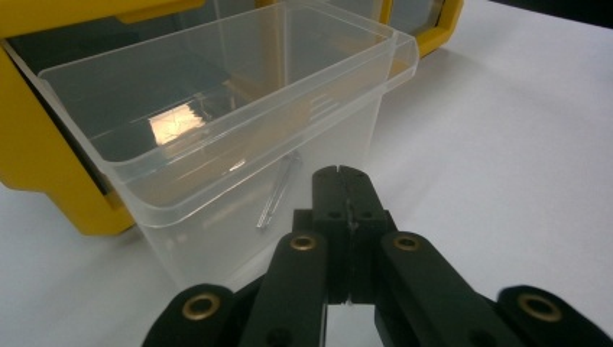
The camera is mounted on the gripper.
Q1. Distance of the drawer located at <239, 123> from the lens?
a: 46 mm
b: 83 mm
A1. b: 83 mm

Q2. Next, the distance between point <391, 208> and the drawer located at <239, 123>.
a: 66 mm
b: 136 mm
c: 283 mm
d: 32 mm
A2. b: 136 mm

Q3. How far into the scene is point <6, 178>, counting from the camera?
a: 116 mm
b: 65 mm
A3. a: 116 mm

